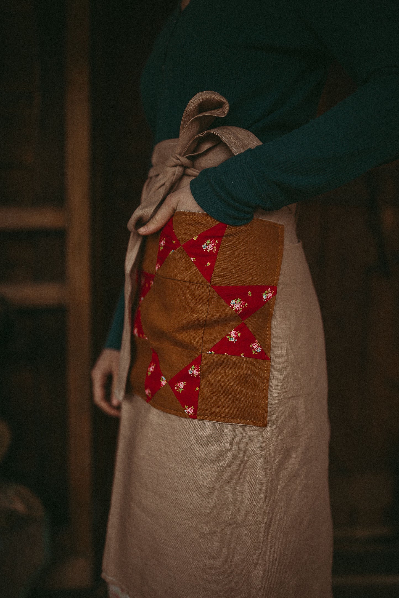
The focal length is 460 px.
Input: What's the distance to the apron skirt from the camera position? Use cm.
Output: 69.8 cm
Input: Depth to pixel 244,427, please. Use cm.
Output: 69.5 cm
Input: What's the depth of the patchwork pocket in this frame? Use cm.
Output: 69.1 cm
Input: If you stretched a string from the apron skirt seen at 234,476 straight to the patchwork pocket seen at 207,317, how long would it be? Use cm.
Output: 24.7 cm
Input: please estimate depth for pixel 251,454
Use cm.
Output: 69.8 cm
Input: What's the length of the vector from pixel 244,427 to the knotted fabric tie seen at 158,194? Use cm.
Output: 39.4 cm
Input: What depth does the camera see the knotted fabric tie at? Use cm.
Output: 74.2 cm
